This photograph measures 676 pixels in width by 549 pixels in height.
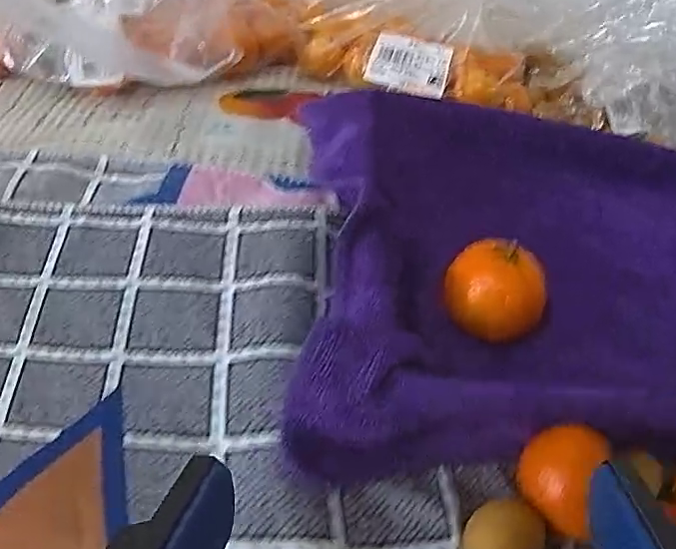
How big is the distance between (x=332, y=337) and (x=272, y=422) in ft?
0.14

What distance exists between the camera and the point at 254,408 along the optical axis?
0.21m

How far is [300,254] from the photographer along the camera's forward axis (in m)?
0.27

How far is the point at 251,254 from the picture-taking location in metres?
0.27

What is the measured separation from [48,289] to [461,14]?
30.7 centimetres

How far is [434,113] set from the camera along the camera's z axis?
0.33 metres

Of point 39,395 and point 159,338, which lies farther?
point 159,338

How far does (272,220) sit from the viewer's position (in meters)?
0.29

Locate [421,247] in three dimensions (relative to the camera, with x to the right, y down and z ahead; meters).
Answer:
(0.040, -0.013, 0.290)

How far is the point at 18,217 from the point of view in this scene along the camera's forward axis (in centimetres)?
27.2

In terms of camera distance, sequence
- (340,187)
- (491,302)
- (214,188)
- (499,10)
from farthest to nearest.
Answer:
(499,10), (214,188), (340,187), (491,302)

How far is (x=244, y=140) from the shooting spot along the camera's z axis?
34.5cm

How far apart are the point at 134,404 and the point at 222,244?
9.3 centimetres

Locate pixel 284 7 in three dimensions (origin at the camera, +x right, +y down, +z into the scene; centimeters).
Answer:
(-4.3, -19.4, 41.8)

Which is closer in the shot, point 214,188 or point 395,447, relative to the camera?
point 395,447

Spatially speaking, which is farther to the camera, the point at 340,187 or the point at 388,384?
the point at 340,187

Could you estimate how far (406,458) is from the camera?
203 mm

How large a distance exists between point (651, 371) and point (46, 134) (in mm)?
349

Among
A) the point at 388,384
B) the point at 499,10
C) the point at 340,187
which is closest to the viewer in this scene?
the point at 388,384

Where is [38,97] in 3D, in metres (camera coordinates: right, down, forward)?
(-0.199, -0.116, 0.358)

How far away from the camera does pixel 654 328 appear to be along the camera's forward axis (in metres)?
0.28

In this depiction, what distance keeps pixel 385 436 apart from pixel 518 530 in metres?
0.05

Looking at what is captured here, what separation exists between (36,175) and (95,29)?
9.0 cm
